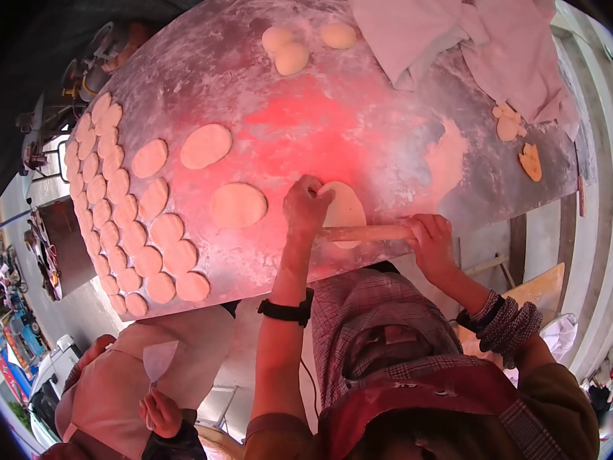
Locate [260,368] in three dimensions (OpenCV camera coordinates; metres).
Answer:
(-0.067, 0.192, 0.283)

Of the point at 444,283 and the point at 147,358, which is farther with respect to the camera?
the point at 147,358

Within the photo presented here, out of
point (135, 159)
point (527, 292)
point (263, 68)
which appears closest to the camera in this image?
point (263, 68)

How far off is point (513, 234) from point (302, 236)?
1.494 meters

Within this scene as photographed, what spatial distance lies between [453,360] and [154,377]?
0.610 m

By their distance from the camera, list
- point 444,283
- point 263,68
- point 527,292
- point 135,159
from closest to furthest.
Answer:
1. point 444,283
2. point 263,68
3. point 135,159
4. point 527,292

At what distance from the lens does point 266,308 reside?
0.316 metres

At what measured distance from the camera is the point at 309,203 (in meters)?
0.356

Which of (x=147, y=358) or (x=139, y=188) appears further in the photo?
(x=139, y=188)

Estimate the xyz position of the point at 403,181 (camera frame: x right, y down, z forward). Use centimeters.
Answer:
(18.3, -9.5, 41.4)

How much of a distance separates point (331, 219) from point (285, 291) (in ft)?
0.579

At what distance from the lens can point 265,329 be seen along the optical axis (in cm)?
30.9

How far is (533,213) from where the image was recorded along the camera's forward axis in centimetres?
77.7

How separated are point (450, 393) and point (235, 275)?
1.545 feet

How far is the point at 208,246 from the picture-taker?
0.512 m

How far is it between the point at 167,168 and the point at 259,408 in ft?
1.730

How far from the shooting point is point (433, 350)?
340 millimetres

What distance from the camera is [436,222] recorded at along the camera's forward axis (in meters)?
0.353

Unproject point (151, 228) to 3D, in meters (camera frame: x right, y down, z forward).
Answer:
(-0.428, -0.010, 0.543)

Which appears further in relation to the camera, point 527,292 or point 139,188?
point 527,292

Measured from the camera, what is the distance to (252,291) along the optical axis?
0.530m

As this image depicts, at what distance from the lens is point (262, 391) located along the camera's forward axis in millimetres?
255

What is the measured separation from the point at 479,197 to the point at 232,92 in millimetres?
565
